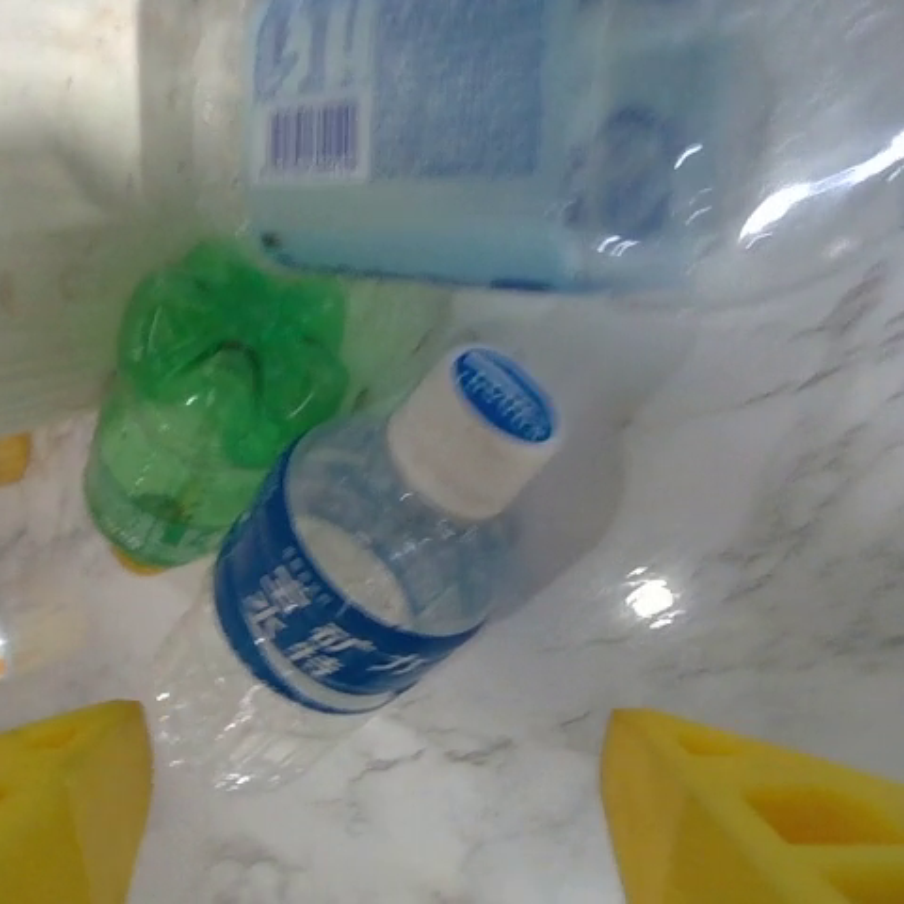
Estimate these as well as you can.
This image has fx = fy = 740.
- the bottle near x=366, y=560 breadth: 5 cm
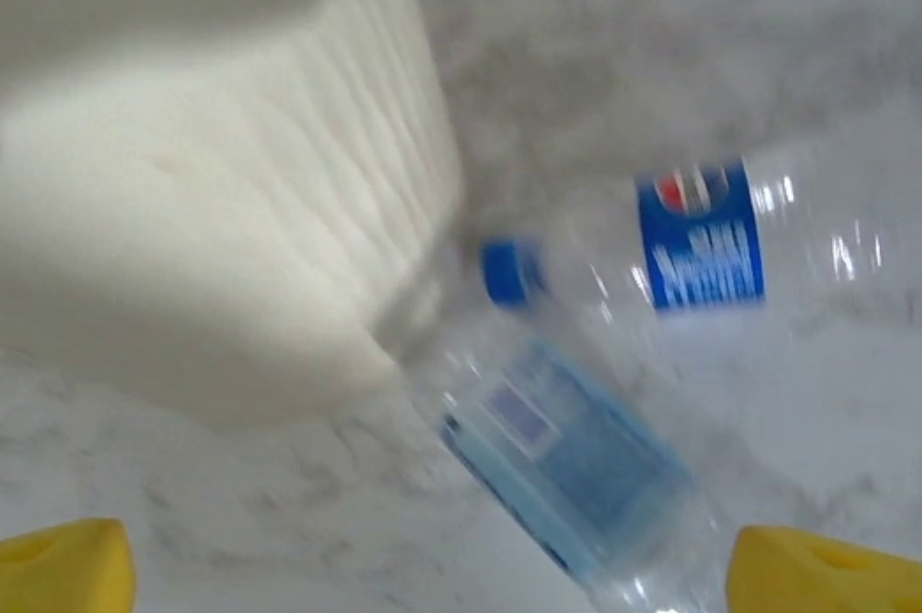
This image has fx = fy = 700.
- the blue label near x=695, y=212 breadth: 4 cm
